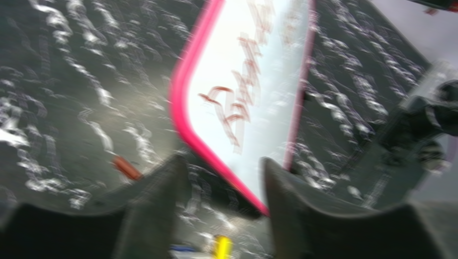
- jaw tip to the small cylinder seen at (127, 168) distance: 9 inches
